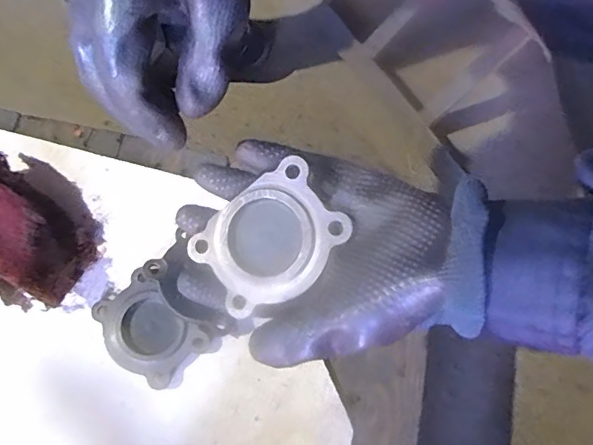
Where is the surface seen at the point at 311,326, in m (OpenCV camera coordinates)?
(0.007, 0.052, 0.259)

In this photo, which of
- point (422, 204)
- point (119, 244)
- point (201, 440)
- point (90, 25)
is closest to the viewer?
point (90, 25)

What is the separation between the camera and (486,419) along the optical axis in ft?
1.754

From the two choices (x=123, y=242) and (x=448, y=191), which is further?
(x=448, y=191)

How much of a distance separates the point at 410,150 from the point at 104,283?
1.255 ft

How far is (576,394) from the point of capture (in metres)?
0.546

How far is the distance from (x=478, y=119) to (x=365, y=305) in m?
0.453

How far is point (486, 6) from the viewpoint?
666 mm

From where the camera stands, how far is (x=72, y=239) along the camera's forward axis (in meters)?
0.411

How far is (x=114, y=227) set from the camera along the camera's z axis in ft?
1.393

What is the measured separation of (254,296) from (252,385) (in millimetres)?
140

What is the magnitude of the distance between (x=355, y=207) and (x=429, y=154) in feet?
1.159

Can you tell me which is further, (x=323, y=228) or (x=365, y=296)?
(x=323, y=228)

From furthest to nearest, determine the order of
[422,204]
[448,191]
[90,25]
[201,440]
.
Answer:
[448,191] > [201,440] > [422,204] > [90,25]

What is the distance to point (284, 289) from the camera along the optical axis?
0.283 meters

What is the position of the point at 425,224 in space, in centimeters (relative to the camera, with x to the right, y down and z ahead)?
(6.4, 0.1, 26.2)

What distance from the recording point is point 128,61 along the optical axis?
0.231 metres

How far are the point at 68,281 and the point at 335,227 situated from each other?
230mm

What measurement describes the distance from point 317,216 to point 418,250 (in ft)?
0.187

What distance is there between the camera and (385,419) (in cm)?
40.5

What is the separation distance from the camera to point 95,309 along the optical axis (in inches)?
15.62

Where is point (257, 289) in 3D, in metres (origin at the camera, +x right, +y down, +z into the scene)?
(-0.022, 0.038, 0.287)

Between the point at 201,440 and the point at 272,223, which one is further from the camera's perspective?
the point at 201,440
